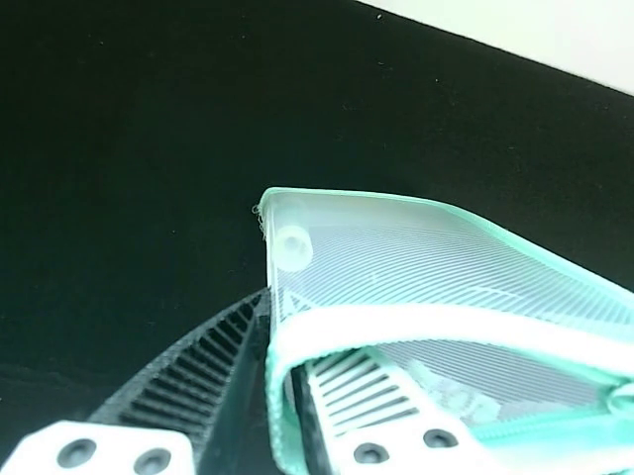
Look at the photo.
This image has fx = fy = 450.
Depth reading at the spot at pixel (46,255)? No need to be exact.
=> Somewhere near 259 mm.
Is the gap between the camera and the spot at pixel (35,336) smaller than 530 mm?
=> Yes
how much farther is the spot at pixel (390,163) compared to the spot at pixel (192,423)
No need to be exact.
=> 211 mm, approximately.
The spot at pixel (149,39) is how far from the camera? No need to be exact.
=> 289 mm, roughly.
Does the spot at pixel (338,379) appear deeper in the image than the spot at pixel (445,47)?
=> No
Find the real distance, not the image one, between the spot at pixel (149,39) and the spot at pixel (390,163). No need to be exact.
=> I'd say 176 mm.
